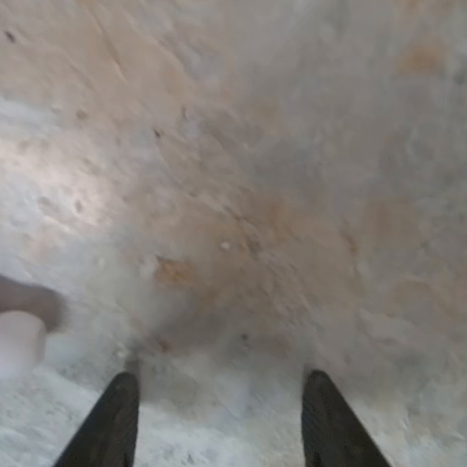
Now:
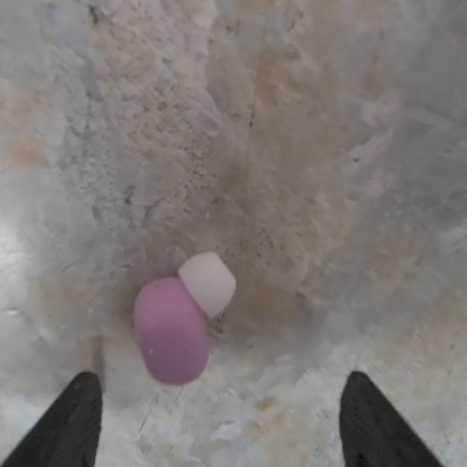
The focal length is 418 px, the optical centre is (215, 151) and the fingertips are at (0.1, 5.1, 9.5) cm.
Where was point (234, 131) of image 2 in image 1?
out of view
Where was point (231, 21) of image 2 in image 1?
out of view
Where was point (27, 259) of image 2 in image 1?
[377, 182]
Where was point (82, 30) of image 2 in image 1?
out of view
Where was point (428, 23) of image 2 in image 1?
out of view
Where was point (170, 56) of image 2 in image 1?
out of view
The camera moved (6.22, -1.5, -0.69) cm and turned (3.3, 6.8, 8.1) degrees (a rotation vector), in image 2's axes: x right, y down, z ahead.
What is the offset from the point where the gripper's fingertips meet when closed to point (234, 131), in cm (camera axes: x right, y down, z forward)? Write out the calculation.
Match in image 1: out of view, so can't triangulate
Estimated depth ≈ 8.7 cm
Right of the camera = (x - centre x) × depth / focal length = (234 - 215) × 8.7 / 418 = 0.4 cm
Down from the camera = (y - centre y) × depth / focal length = (131 - 151) × 8.7 / 418 = -0.4 cm
From the fingertips = (right, down, depth) - fingertips = (0.4, -0.4, 8.7) - (0.1, 5.1, 9.5) = (0.3, -5.5, -0.8) cm
Between the fingers? no
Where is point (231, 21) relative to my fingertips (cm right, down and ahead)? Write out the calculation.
Match in image 1: out of view, so can't triangulate
Estimated depth ≈ 8.0 cm
Right of the camera ≈ 0.3 cm
Down from the camera ≈ -2.3 cm
From the fingertips = (right, down, depth) - fingertips = (0.3, -2.3, 8.0) - (0.1, 5.1, 9.5) = (0.2, -7.4, -1.5) cm
Between the fingers? no
